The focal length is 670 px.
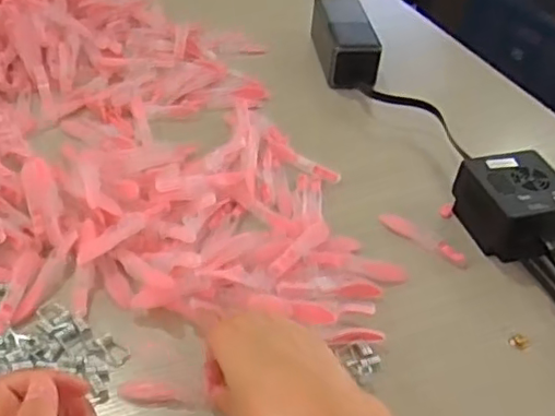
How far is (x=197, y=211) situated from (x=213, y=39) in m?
0.306

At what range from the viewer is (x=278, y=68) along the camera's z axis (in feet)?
2.407

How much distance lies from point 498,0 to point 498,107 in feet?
4.020

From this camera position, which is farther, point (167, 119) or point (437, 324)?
point (167, 119)

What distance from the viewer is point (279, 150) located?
1.957 feet

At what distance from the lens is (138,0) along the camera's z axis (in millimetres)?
781

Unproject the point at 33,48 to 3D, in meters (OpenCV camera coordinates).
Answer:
(-0.245, -0.160, 0.672)

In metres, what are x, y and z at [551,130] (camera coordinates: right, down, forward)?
(0.282, -0.080, 0.684)

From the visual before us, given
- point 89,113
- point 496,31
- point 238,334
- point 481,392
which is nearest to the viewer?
point 238,334

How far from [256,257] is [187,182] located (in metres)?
0.089

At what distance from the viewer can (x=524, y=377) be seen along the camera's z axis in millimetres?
444

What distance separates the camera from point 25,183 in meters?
0.523

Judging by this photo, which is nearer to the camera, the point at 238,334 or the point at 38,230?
the point at 238,334

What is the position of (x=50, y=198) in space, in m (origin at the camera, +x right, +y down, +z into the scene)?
(-0.173, -0.008, 0.513)

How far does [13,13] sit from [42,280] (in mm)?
342

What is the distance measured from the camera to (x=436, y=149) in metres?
0.611

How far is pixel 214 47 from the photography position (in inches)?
29.34

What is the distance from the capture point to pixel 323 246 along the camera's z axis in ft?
1.667

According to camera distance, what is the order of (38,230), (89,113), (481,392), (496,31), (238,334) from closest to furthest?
(238,334)
(481,392)
(38,230)
(89,113)
(496,31)

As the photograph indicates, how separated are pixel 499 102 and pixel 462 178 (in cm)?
23.2

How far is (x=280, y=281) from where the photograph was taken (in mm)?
469

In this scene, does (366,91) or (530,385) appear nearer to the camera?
(530,385)

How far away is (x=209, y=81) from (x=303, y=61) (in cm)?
11.4
